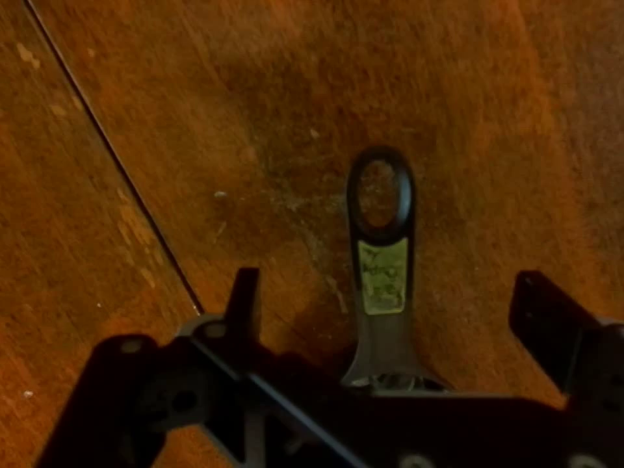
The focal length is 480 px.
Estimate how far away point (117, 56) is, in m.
0.175
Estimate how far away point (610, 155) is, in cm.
19.2
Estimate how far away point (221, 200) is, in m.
0.191
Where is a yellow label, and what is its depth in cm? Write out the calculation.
Pixel: (382, 259)
Edges: (382, 246), (386, 313)
Apparent span = √((386 − 382)² + (313 − 246)²) = 67 px
Real span ≈ 2.4 cm
Depth = focal length × real span ÷ apparent span = 480 × 2.4 ÷ 67 = 17.2 cm
